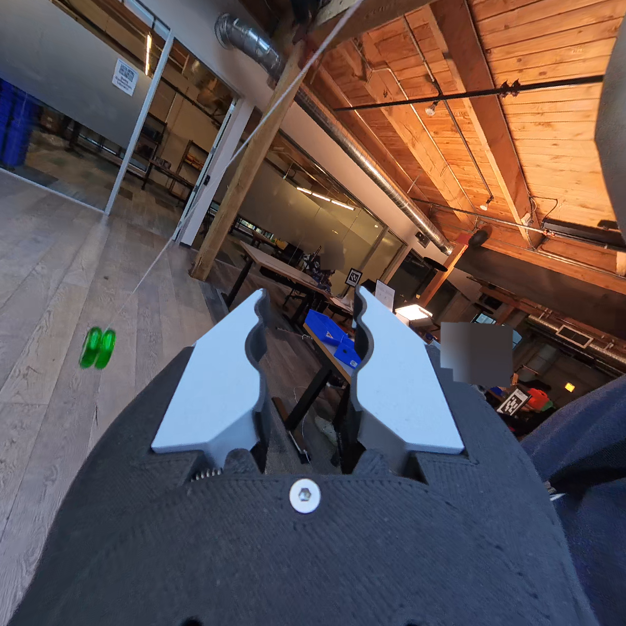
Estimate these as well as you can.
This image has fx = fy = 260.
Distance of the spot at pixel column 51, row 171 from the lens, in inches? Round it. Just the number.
157
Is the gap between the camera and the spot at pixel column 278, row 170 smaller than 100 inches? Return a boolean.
False
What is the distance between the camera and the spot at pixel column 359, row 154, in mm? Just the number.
4032
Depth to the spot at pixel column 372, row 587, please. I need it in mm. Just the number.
40
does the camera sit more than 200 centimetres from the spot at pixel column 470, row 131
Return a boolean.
True
